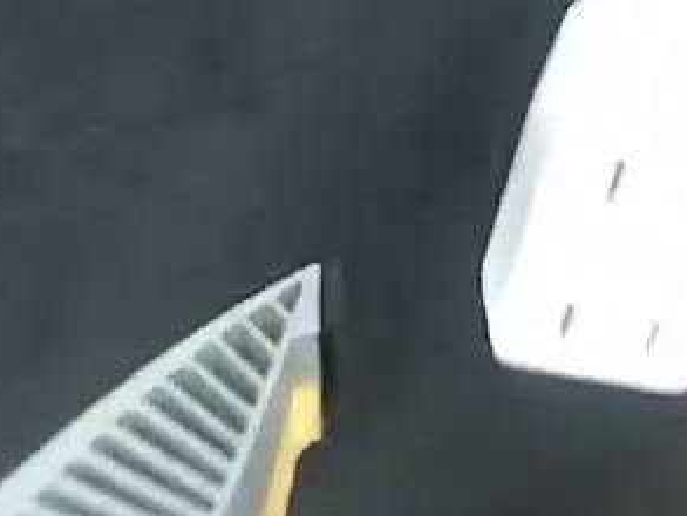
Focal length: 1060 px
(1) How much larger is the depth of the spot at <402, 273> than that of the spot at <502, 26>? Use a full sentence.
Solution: Behind the spot at <502, 26>, at a greater camera distance, sits the spot at <402, 273>, by 0.023 meters.
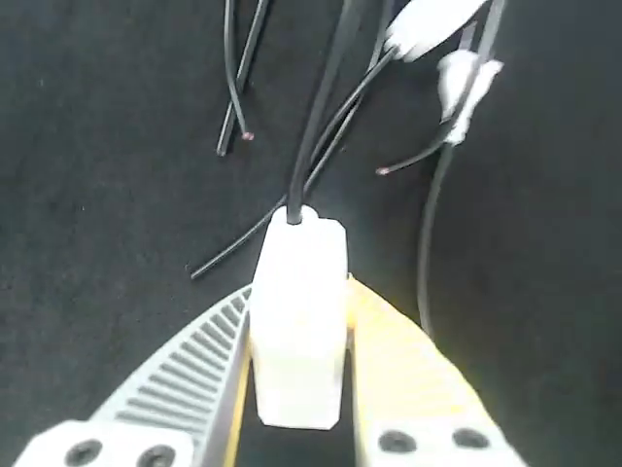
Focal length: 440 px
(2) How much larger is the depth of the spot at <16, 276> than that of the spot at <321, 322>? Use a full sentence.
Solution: Behind the spot at <321, 322>, at a greater camera distance, sits the spot at <16, 276>, by 0.064 meters.
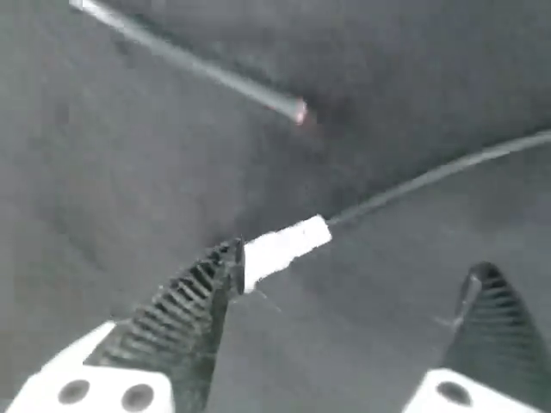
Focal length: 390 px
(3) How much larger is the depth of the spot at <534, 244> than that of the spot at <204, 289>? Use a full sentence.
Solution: Behind the spot at <204, 289>, at a greater camera distance, sits the spot at <534, 244>, by 0.022 meters.
